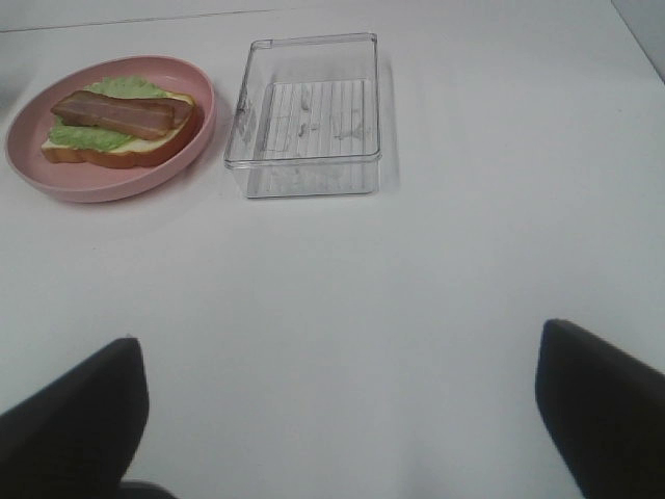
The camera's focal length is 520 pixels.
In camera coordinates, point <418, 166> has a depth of 19 inches.
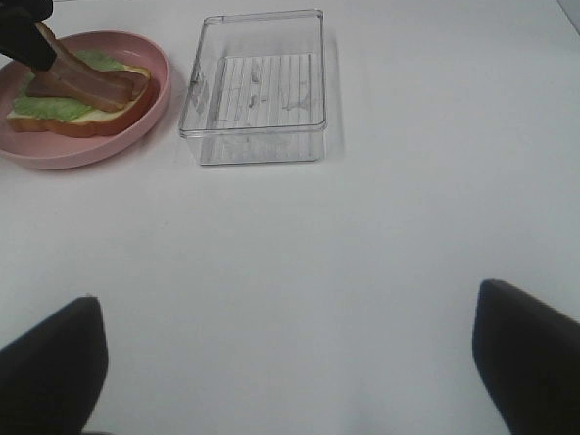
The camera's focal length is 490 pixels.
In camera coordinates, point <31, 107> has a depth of 20 inches.
